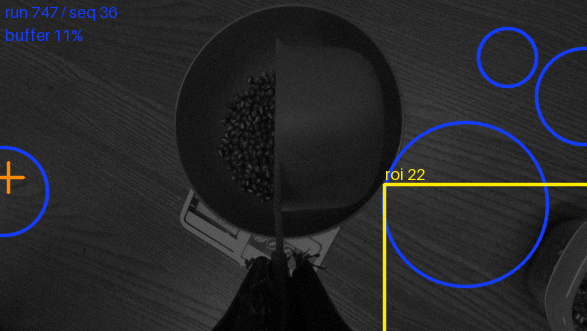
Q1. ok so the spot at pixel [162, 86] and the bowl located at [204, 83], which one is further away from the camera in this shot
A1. spot at pixel [162, 86]

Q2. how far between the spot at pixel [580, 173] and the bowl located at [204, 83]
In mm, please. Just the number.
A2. 337

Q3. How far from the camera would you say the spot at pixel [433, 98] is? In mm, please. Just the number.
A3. 287

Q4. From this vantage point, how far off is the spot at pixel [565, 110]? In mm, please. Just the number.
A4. 265

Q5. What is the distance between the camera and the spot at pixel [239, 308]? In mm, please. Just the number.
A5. 61

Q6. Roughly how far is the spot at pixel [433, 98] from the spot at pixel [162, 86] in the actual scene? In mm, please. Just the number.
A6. 294

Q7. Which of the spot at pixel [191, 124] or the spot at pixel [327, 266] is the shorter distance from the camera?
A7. spot at pixel [191, 124]

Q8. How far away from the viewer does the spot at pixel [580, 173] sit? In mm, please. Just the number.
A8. 261

